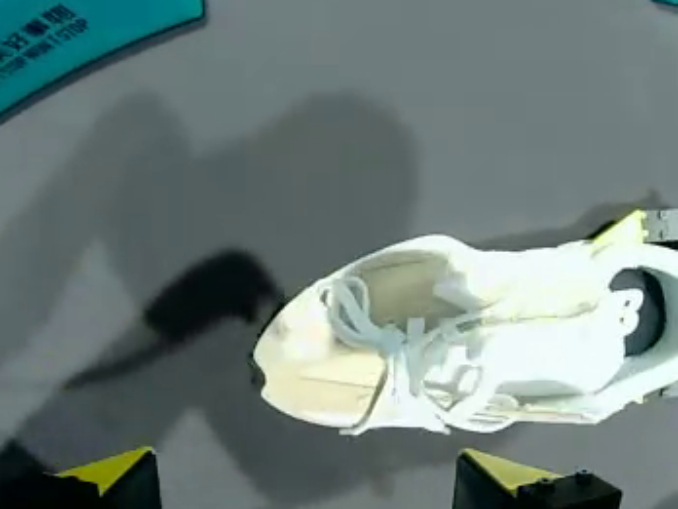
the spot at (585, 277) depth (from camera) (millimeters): 176
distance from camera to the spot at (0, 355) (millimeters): 308
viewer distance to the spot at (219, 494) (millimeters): 282
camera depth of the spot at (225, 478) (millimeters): 282
